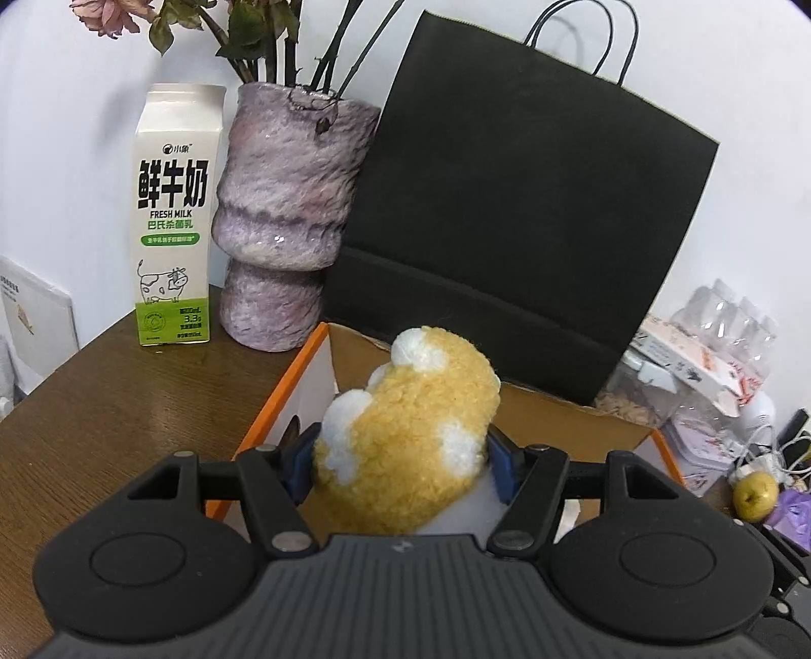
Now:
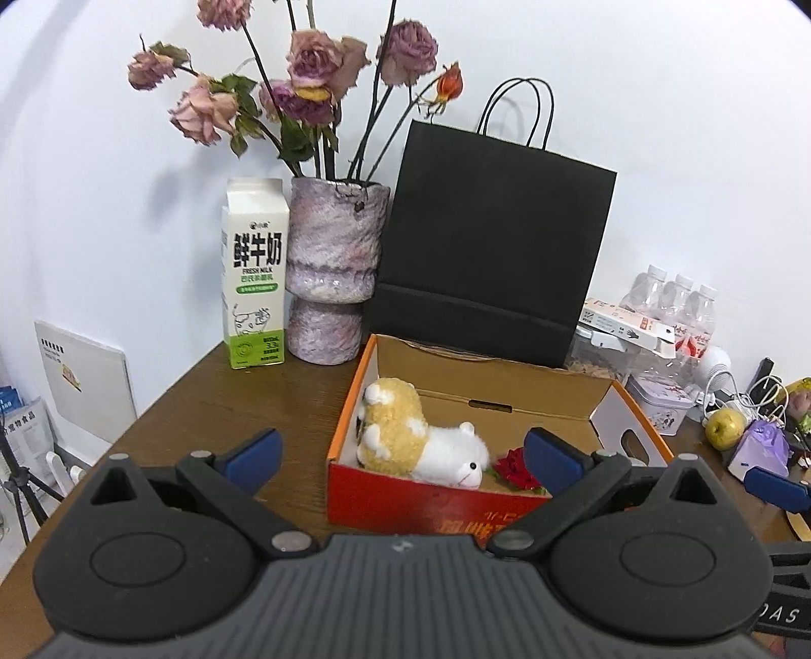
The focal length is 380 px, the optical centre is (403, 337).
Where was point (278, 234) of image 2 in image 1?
[202, 163]
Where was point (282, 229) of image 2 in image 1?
[209, 156]
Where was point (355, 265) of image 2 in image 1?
[310, 216]
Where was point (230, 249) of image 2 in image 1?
[136, 182]
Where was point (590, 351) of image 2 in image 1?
[632, 385]
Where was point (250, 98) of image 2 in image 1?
out of view
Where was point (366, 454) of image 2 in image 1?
hidden
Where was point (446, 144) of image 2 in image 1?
[472, 49]
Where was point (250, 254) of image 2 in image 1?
[160, 190]
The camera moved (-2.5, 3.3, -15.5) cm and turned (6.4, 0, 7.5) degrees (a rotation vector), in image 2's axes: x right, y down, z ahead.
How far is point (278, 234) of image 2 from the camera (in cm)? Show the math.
Same point in image 1: (202, 163)
Lens distortion: too large to triangulate
Estimated depth ≈ 40.7 cm
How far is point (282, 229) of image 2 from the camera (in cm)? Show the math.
Same point in image 1: (209, 156)
Lens distortion: too large to triangulate
Estimated depth ≈ 40.8 cm
